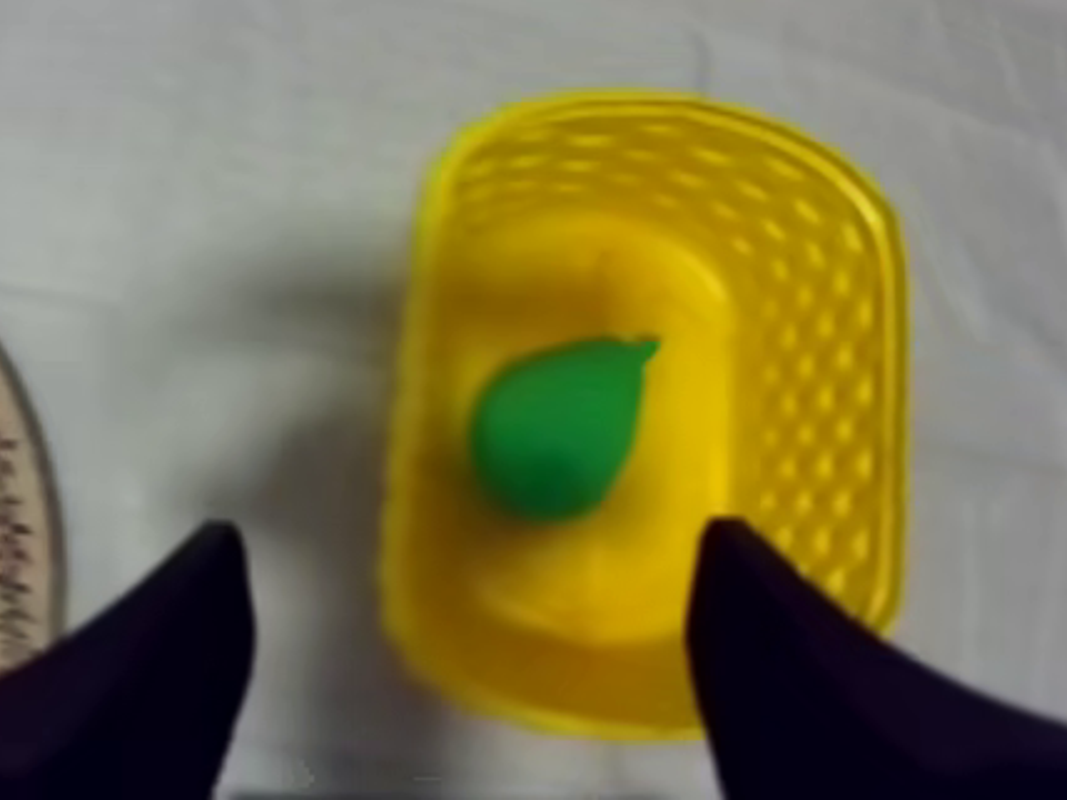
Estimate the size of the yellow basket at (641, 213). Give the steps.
Real size ≈ 24.1 cm
Opposite edges: (625, 736), (683, 95)
Apparent size = √((683 − 625)² + (736 − 95)²) = 644 px
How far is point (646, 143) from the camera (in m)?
0.372
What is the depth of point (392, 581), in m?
0.312
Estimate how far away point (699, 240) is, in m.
0.436
